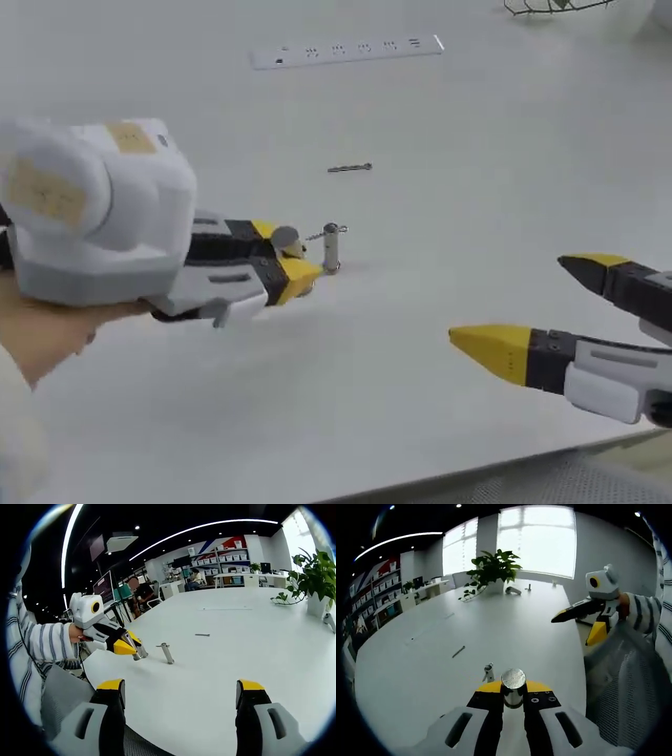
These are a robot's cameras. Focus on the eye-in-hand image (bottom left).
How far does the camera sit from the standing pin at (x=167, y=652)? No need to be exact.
approx. 270 mm

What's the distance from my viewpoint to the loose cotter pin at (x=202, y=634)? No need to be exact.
approx. 367 mm

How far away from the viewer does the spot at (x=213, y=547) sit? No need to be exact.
approx. 4041 mm

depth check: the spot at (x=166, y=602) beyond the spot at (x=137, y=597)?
no

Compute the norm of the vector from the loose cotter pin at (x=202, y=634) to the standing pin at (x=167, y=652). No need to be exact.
approx. 154 mm

